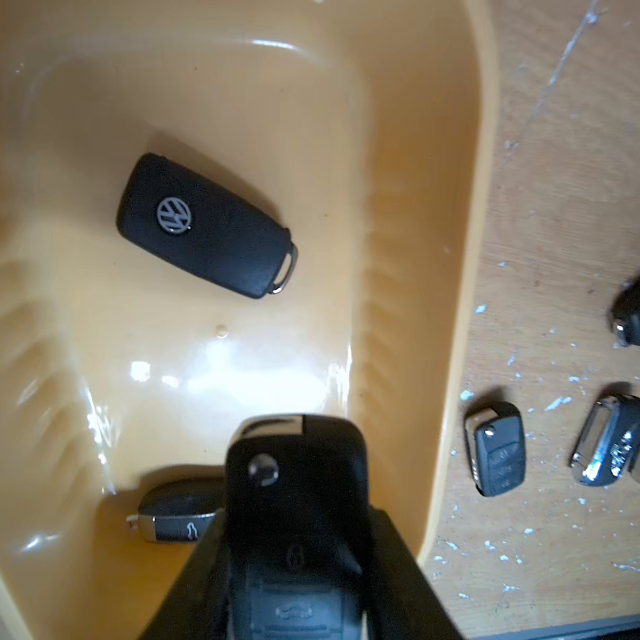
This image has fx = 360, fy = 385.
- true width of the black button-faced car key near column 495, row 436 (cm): 3.5
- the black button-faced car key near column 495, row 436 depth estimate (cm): 22.3
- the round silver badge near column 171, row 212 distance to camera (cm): 13.4
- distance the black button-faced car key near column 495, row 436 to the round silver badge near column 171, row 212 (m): 0.220
